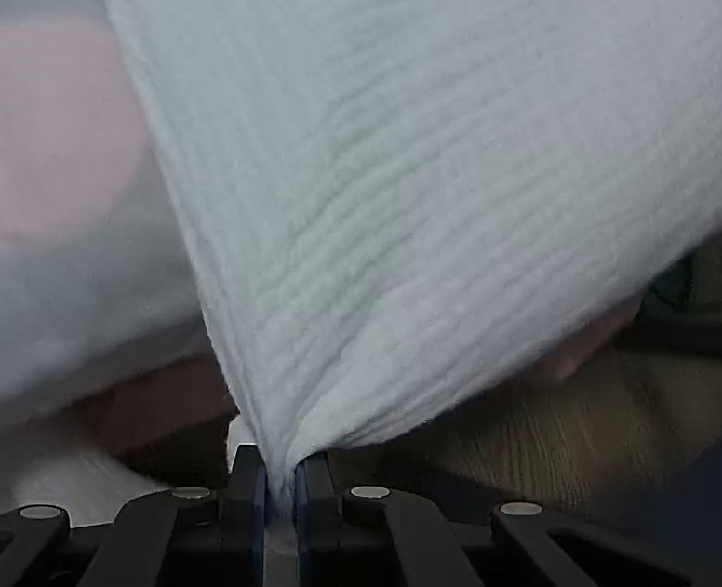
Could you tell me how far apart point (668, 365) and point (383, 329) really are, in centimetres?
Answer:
about 63.8 centimetres
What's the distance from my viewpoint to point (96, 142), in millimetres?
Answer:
about 172 millimetres
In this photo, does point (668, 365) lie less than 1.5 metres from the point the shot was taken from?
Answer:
yes
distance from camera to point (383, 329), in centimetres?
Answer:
about 15.5 centimetres
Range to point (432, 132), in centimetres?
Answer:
about 17.2 centimetres
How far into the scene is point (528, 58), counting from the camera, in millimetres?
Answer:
about 185 millimetres
